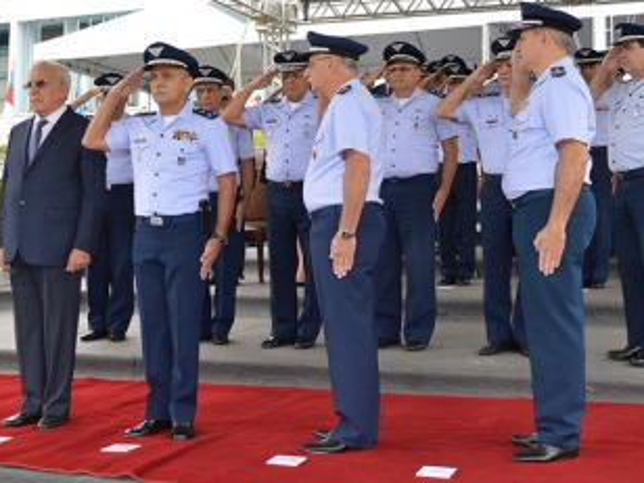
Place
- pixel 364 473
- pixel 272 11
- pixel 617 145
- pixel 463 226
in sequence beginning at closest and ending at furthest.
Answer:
pixel 364 473 → pixel 617 145 → pixel 463 226 → pixel 272 11

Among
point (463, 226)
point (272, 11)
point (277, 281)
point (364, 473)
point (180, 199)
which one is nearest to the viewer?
point (364, 473)

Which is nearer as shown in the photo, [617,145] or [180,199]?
[180,199]

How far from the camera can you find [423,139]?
622 centimetres

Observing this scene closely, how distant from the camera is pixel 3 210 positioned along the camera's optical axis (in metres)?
4.89

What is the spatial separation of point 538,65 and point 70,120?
2.34 m

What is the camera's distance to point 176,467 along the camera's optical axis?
3.94 meters

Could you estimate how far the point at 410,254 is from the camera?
6.09 m

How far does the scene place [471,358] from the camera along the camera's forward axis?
5.59 metres

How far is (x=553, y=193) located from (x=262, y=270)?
474 cm

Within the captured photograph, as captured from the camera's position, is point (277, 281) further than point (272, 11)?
No

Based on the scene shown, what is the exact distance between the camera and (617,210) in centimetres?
540

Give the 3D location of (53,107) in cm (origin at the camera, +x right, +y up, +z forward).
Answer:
(-134, 67, 483)

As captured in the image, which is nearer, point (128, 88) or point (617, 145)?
point (128, 88)

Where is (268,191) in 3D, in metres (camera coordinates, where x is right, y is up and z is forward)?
(-0.36, 0.34, 6.60)

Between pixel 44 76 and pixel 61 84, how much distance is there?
4.4 inches

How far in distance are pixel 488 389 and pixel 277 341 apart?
1.65 metres

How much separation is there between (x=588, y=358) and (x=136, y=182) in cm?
265

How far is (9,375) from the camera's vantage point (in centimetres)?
621

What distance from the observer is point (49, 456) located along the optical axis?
4175 millimetres

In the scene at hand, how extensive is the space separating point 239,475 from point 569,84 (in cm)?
199

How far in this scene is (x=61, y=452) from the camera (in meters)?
4.24

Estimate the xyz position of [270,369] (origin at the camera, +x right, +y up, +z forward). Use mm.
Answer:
(-299, -742, 5667)
